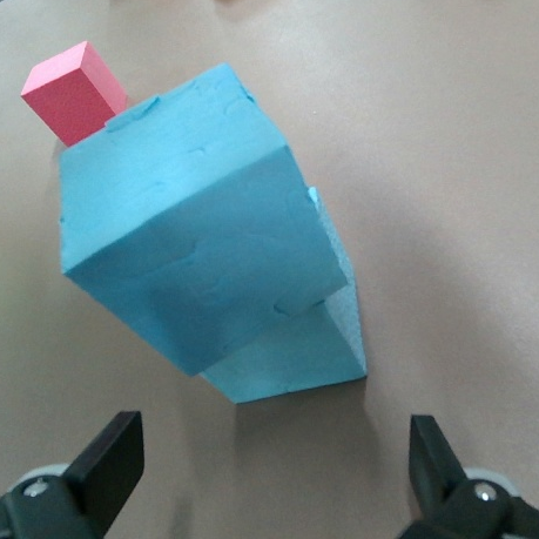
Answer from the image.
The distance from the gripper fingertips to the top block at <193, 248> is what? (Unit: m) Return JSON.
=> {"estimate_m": 0.08}
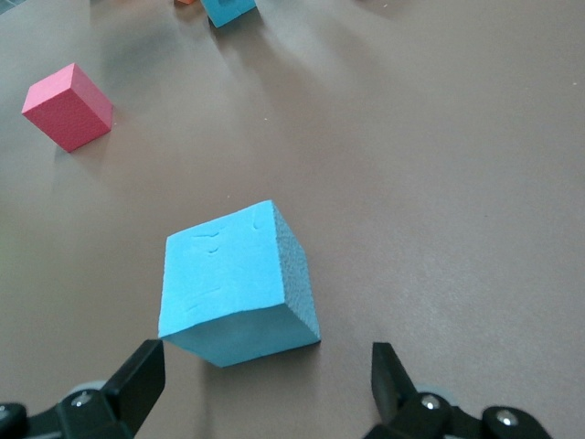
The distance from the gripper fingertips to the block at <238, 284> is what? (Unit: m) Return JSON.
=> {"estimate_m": 0.03}
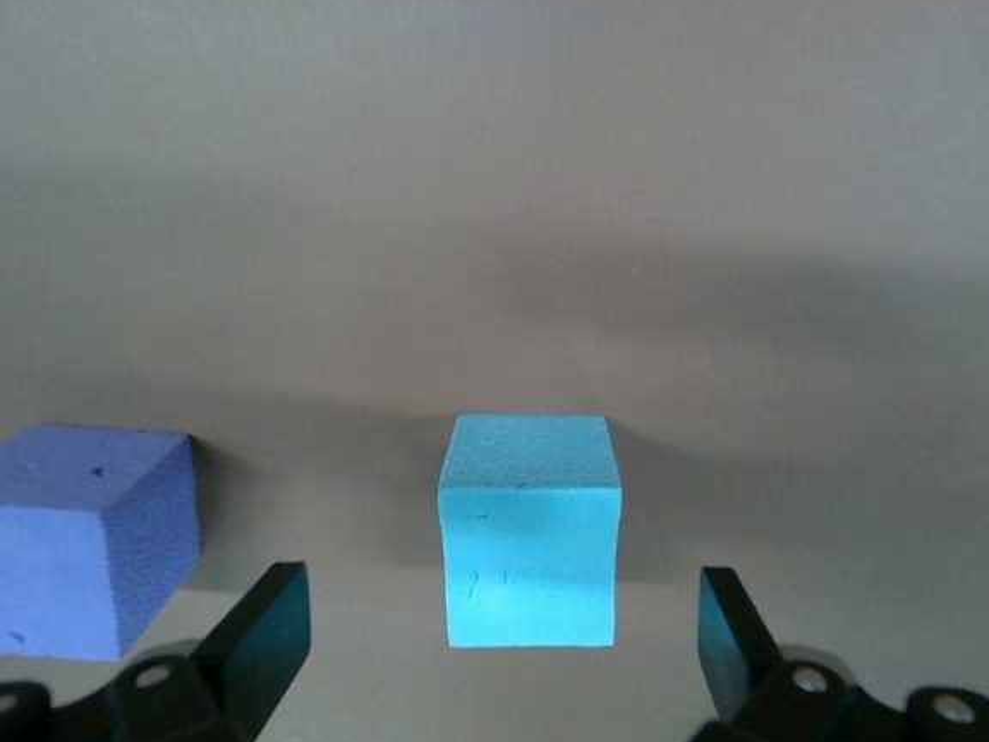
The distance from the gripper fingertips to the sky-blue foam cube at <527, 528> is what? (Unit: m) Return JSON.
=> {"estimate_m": 0.05}
